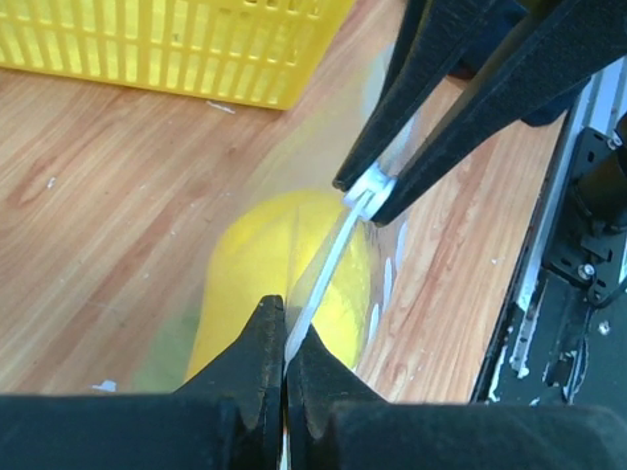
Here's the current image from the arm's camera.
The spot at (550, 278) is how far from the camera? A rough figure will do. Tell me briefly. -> Depth: 465 mm.
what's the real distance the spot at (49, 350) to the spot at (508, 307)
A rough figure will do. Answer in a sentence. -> It's about 354 mm.
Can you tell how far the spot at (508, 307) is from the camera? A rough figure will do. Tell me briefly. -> 440 mm, roughly.
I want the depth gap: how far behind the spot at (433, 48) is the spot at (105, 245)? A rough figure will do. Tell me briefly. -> About 246 mm.
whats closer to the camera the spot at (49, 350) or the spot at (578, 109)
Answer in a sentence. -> The nearer one is the spot at (49, 350).
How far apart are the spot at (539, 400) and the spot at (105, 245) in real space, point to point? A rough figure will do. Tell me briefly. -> Roughly 348 mm.
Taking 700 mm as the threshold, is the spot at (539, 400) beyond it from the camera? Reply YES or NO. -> NO
